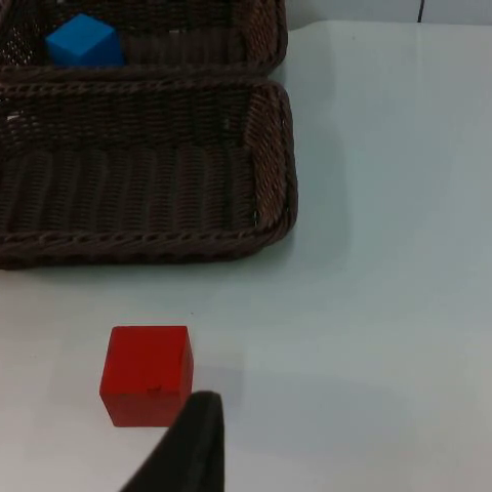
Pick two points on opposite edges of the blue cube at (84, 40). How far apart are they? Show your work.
Real size ≈ 6.6 cm
Edges: (46, 40), (118, 40)
Size in pixels = 118 - 46 = 72 px
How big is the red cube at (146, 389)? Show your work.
Real size ≈ 6.4 cm
Edges: (146, 327), (146, 425)
Size in pixels = 425 - 327 = 98 px
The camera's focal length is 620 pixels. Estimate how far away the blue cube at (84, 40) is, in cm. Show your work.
Depth = focal length × real size / size in pixels = 620 × 6.6 / 72 = 56.8 cm
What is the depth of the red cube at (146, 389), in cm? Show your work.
Depth = focal length × real size / size in pixels = 620 × 6.4 / 98 = 40.5 cm
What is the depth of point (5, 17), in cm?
61.8
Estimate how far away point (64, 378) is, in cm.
43.8
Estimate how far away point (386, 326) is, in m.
0.452
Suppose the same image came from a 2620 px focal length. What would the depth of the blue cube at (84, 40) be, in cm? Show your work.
Depth = focal length × real size / size in pixels = 2620 × 6.6 / 72 = 240.2 cm
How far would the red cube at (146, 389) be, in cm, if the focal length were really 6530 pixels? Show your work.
Depth = focal length × real size / size in pixels = 6530 × 6.4 / 98 = 426.4 cm
